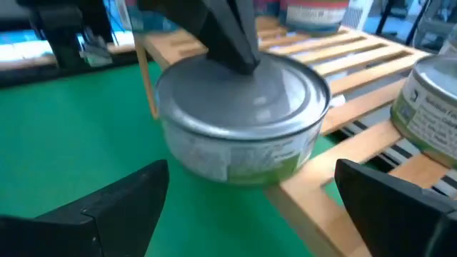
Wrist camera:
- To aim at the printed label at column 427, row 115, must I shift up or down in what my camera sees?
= up
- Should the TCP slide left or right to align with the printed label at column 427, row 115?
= right
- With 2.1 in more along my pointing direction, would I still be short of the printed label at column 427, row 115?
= Nope.
